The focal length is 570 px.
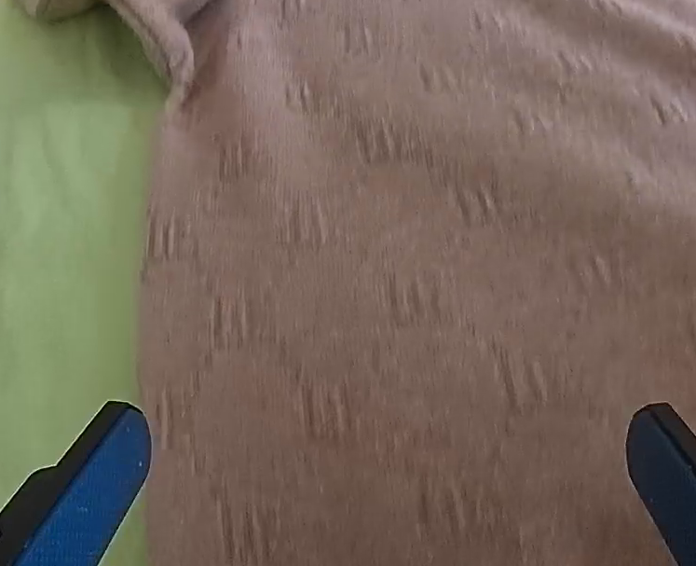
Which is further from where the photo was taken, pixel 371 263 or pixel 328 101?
pixel 328 101

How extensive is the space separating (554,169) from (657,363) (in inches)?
3.49

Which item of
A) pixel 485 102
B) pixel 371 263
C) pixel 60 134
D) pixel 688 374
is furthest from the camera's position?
pixel 60 134

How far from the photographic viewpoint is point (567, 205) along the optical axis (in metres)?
0.208

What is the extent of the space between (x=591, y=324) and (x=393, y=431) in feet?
0.249

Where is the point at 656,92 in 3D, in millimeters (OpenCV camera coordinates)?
(142, -87, 228)

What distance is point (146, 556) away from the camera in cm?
18.2

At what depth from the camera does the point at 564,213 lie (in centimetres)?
20.7

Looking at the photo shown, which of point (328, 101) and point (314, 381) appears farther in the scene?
point (328, 101)

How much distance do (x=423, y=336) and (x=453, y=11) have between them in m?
0.179

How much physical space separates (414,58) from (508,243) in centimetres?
11.2

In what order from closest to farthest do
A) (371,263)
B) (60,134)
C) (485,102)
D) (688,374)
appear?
(688,374)
(371,263)
(485,102)
(60,134)

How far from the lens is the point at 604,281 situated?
19.1cm

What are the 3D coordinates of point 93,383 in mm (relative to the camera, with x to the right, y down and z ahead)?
(-105, 42, 220)

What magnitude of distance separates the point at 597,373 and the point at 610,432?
21 millimetres

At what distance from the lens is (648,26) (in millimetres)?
242

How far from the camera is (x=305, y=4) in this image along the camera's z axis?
0.971ft

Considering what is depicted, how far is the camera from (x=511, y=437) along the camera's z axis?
17.3 cm

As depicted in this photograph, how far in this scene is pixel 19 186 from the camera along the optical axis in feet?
0.926

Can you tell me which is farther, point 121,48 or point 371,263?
point 121,48

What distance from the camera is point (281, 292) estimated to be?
21.6 cm

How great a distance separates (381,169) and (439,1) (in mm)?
117

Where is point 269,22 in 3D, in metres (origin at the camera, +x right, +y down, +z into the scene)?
(-0.045, -0.142, 0.293)
